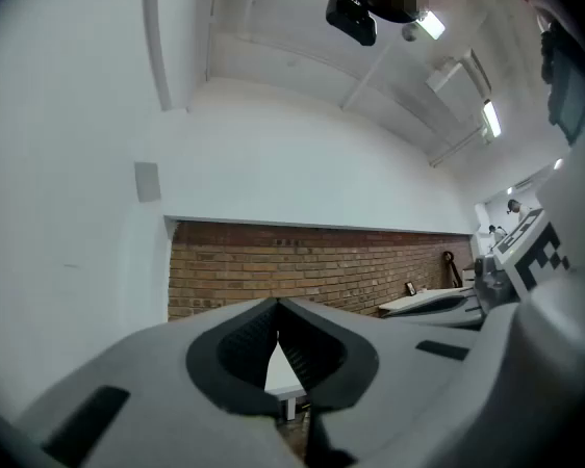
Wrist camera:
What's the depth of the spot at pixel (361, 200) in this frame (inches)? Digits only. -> 51.9
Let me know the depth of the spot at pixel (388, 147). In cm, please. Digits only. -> 187.8
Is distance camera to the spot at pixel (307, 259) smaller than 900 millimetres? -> Nope
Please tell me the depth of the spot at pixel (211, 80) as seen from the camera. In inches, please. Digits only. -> 44.9
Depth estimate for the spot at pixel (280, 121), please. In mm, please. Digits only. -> 1252
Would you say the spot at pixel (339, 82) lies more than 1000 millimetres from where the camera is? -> Yep
